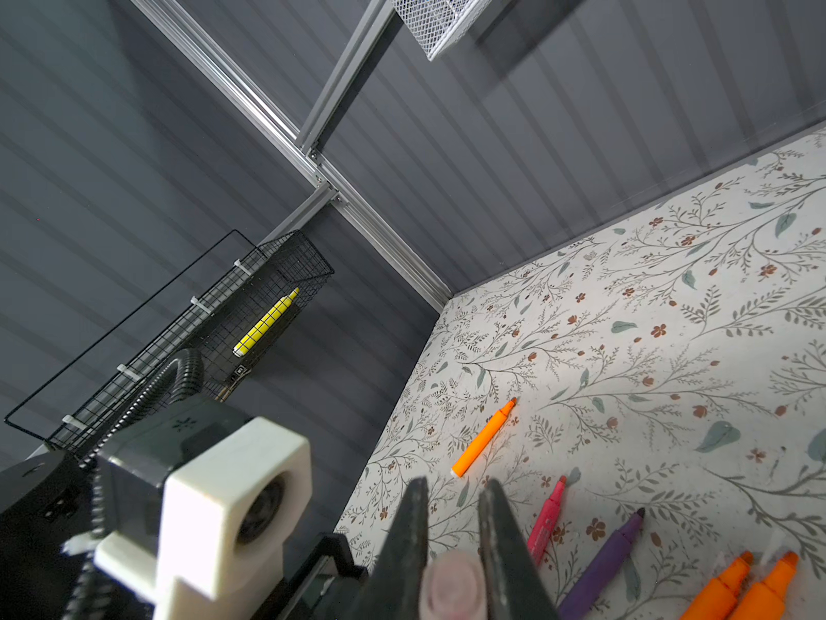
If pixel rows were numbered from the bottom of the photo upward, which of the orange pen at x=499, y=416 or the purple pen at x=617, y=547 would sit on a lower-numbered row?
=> The purple pen
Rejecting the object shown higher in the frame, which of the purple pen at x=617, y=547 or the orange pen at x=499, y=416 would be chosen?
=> The purple pen
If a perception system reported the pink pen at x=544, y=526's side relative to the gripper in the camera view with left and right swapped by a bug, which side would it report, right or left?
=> Left
